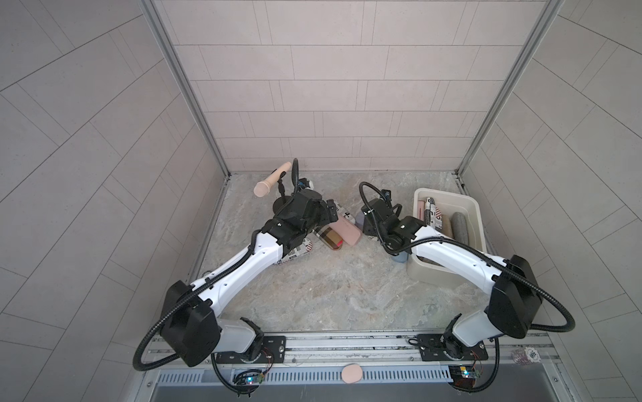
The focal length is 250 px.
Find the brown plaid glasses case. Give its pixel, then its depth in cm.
(325, 232), 96.4 cm
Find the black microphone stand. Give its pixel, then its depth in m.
(281, 188), 0.986 m
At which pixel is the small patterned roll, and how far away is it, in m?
(528, 355), 0.674 m
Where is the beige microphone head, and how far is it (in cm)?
(262, 188), 82.4 cm
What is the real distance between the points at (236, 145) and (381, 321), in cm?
93.9
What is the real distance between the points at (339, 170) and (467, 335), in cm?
85.0
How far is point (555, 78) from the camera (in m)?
0.729
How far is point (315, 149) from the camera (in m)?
1.160
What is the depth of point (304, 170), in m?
1.255
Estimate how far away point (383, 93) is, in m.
0.956
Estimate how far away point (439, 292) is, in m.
0.856
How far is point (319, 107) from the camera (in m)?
1.002
